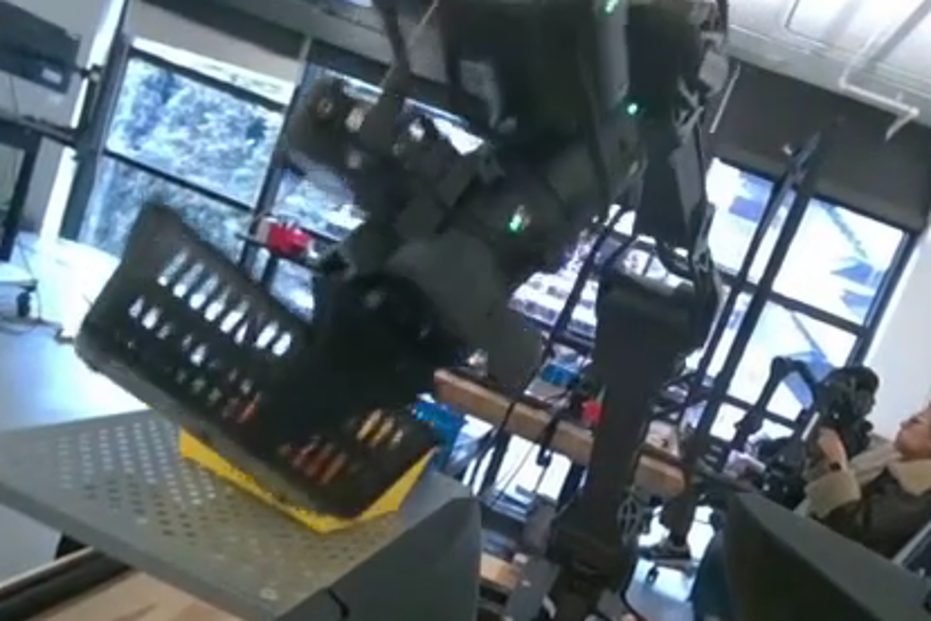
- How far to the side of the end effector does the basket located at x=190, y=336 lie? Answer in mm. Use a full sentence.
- Measured sideways from the fingers, the position of the basket located at x=190, y=336 is 144 mm left.
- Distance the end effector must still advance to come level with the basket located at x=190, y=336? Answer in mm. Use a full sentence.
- Along where the gripper points, the separation between its tips and the basket located at x=190, y=336 is 166 mm.
